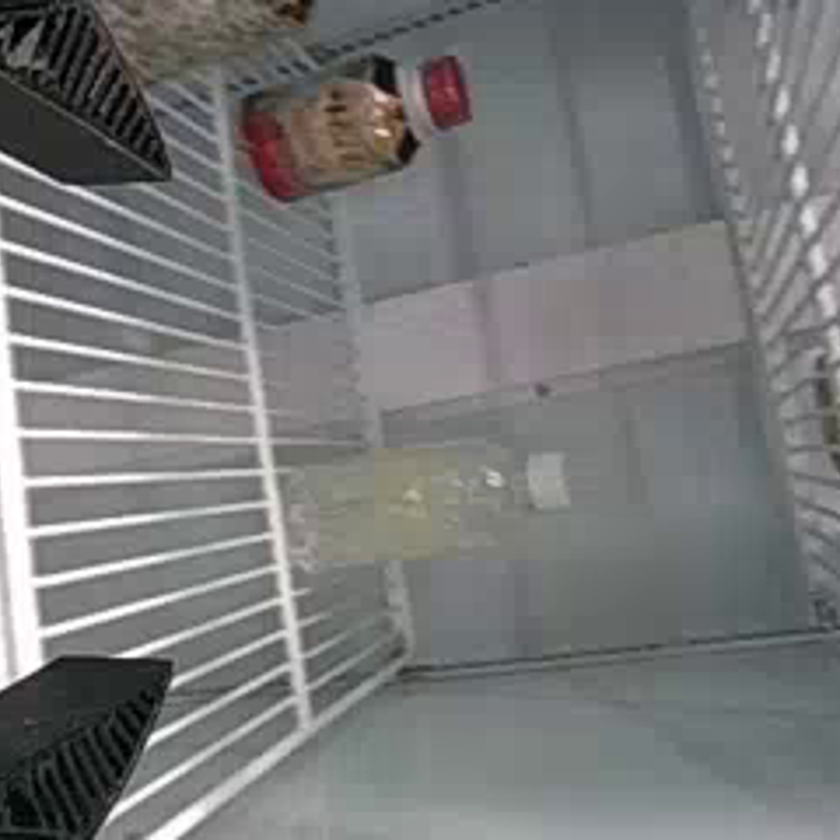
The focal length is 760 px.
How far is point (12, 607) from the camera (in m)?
0.24
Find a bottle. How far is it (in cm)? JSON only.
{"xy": [337, 131], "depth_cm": 41.7}
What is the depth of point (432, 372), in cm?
55.9
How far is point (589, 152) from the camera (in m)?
0.55
